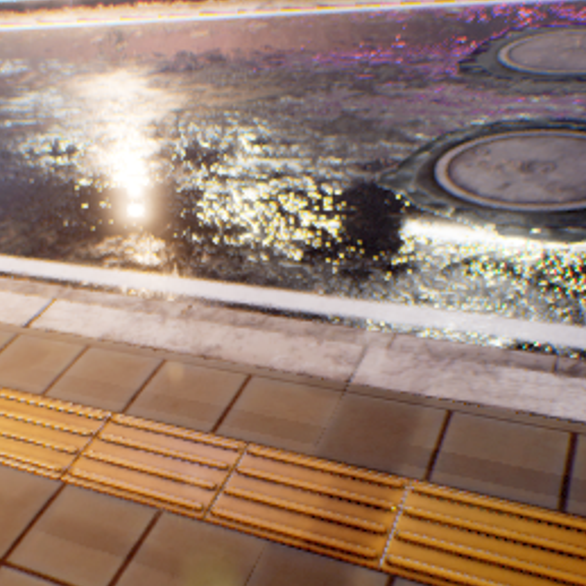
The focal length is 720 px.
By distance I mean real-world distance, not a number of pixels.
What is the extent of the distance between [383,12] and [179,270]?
4.88 m

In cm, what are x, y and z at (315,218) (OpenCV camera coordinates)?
(9, -37, 404)

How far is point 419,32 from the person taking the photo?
6.89 metres

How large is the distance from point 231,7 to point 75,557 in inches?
304

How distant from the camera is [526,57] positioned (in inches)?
236

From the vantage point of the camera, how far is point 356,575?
70.4 inches

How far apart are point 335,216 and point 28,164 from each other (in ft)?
8.02

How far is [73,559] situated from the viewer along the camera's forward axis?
72.9 inches

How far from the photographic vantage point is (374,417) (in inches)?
91.0

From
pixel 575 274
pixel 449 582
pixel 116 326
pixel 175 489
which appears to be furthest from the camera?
pixel 575 274

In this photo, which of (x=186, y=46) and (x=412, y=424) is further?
(x=186, y=46)

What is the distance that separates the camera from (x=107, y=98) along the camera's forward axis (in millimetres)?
6305

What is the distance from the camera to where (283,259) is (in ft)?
12.1

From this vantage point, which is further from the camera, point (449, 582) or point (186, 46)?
point (186, 46)

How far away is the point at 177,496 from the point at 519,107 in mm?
3933

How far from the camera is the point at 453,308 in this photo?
320cm

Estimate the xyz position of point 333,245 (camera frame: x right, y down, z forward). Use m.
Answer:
(0.18, -0.21, 3.76)

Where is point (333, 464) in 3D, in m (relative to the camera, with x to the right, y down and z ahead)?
(0.11, 0.52, 2.13)

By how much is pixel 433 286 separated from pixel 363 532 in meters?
1.65

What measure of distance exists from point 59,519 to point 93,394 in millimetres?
590

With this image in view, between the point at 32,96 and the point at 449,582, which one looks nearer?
the point at 449,582

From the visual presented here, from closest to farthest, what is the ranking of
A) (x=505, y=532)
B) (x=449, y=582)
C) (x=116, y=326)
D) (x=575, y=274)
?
(x=449, y=582), (x=505, y=532), (x=116, y=326), (x=575, y=274)

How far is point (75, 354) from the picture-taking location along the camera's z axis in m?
2.72
